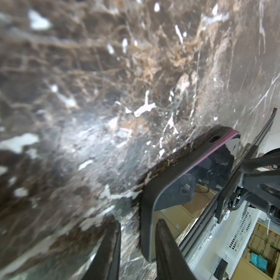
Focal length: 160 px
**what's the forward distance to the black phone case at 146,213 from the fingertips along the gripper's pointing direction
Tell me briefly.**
Around 1.1 centimetres forward.

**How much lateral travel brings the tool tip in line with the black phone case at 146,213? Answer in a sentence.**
I'd say 0.8 centimetres to the right.

